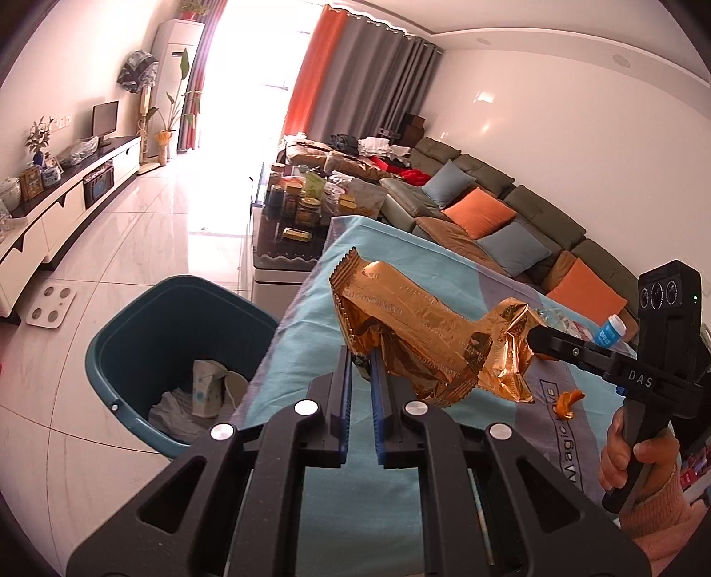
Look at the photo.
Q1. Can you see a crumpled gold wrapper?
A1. yes

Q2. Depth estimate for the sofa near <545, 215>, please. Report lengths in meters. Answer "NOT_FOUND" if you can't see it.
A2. 1.60 m

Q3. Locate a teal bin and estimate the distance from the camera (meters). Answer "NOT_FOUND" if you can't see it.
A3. <147, 320>, 0.25 m

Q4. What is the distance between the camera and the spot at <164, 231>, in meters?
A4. 1.37 m

